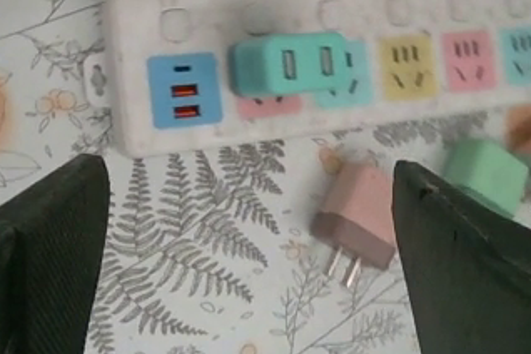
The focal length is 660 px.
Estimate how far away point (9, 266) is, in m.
0.09
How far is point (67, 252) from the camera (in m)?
0.12
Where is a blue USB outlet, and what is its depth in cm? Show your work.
Location: (525, 52)
Opposite edges: (522, 26), (529, 84)
Size in the image = √((529 − 522)² + (84 − 26)²) = 58 px
Physical size ≈ 3.5 cm
Depth = focal length × physical size ÷ size in the image = 660 × 3.5 ÷ 58 = 39.8 cm
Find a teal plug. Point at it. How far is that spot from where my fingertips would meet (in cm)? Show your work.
Where the fingertips would meet: at (247, 170), depth ≈ 14.9 cm
Teal plug: at (273, 65), depth ≈ 27.6 cm
Forward = object depth − fingertip depth = 27.6 − 14.9 = 12.7 cm
Right of the fingertips ≈ 1.2 cm
Down from the fingertips ≈ -2.8 cm
Straight-line distance = √(forward² + right² + down²) = √(12.7² + 1.2² + (-2.8)²) = 13.1 cm
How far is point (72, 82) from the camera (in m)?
0.32
